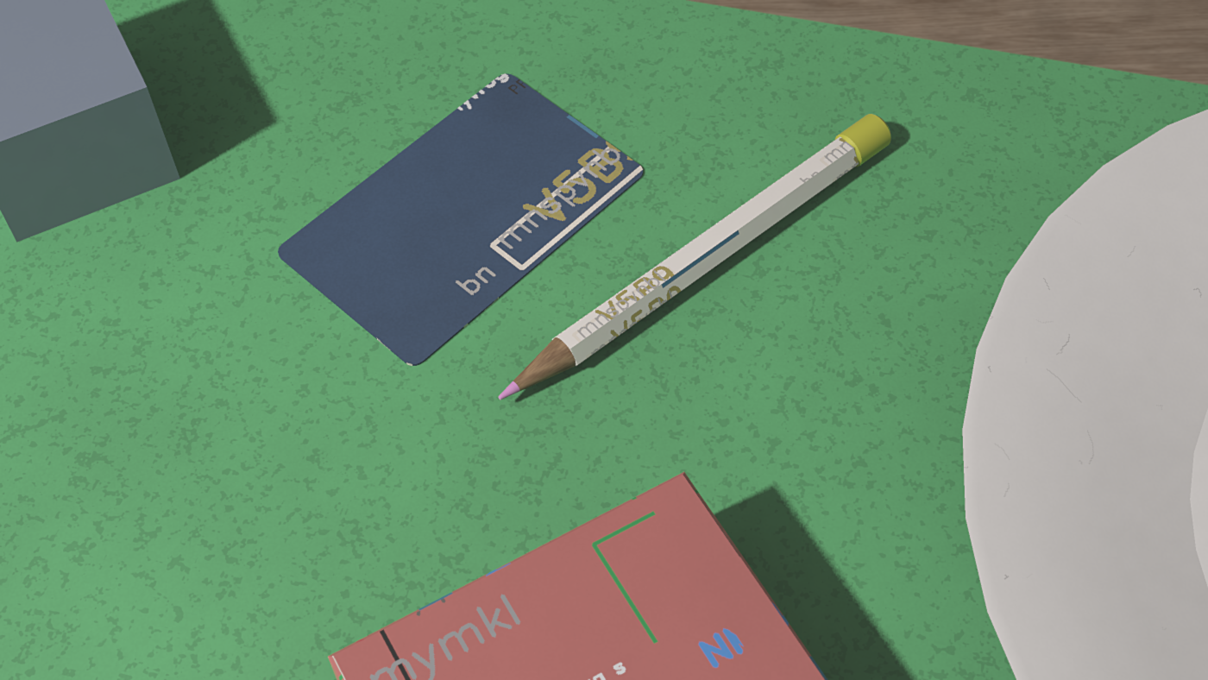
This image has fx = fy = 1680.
Q: Is the pencil located at x=705, y=252 in excess of 8.3 inches from the lens? Return a boolean.
A: true
Q: Can you tell how far the card located at x=459, y=217 is from the camera?
A: around 17.4 inches
Q: Which one is farther, camera-wise: the surface at x=616, y=162 or the surface at x=799, y=9?
A: the surface at x=799, y=9
Q: Could you estimate how far the surface at x=1085, y=59 is from the camera?
A: around 66.6 inches
Q: Farther one, the surface at x=673, y=575 or the surface at x=1102, y=229?
A: the surface at x=1102, y=229
Q: How far is the card located at x=459, y=217 away from the pencil located at x=705, y=252?
A: around 2.6 inches
